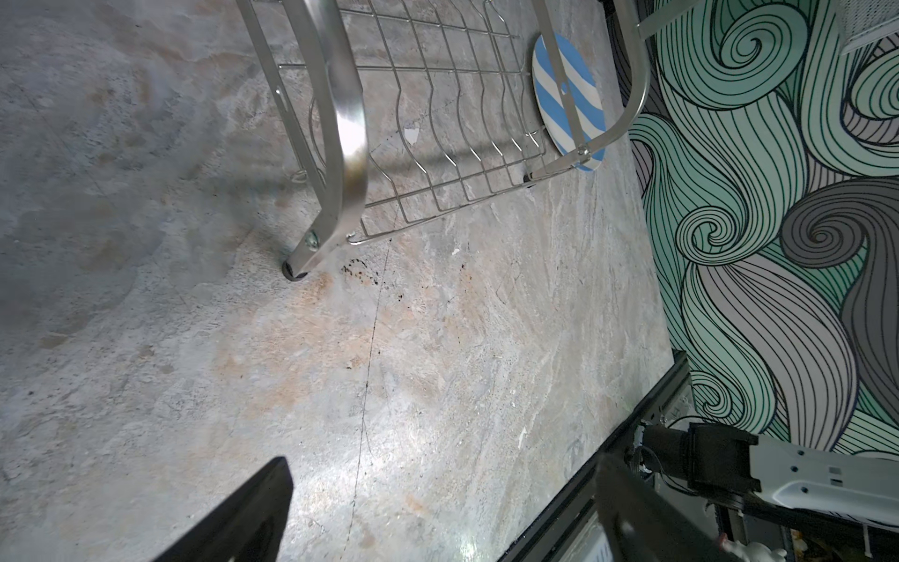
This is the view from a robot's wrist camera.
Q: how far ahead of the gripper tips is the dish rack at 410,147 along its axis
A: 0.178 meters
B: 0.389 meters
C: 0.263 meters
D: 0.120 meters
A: C
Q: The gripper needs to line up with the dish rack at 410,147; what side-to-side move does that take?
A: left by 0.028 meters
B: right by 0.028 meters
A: A
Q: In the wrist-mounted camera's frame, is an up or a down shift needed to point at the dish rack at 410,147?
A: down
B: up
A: B
